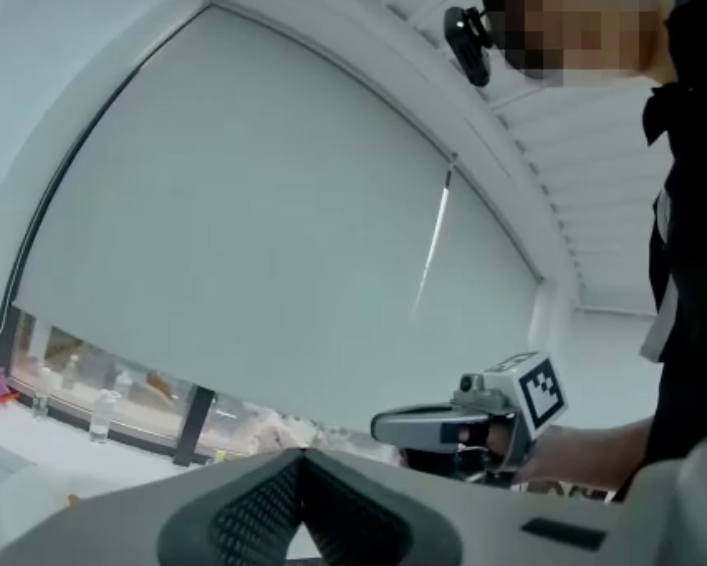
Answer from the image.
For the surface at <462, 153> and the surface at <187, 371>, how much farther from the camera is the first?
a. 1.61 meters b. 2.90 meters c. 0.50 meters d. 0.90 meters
d
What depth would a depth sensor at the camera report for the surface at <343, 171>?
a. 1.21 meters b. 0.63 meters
a
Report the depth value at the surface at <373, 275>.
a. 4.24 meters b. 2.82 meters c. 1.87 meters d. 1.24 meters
d
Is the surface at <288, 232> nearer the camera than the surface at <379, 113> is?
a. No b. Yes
b
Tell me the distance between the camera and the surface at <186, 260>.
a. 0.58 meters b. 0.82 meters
b
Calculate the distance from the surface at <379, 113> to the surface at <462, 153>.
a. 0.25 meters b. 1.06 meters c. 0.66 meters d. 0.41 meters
c
